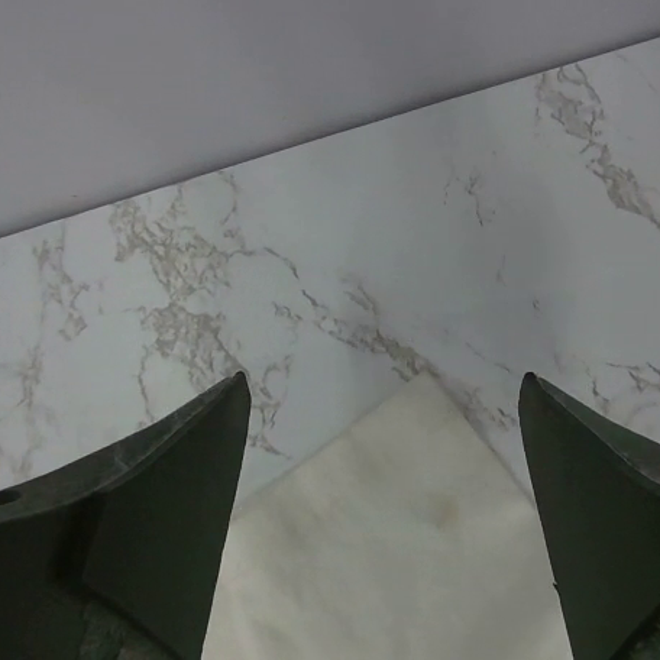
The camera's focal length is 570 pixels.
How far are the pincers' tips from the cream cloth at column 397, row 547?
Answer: I'd put it at 74 mm.
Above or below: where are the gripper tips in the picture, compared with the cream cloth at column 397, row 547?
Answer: In the picture, the gripper tips are above the cream cloth at column 397, row 547.
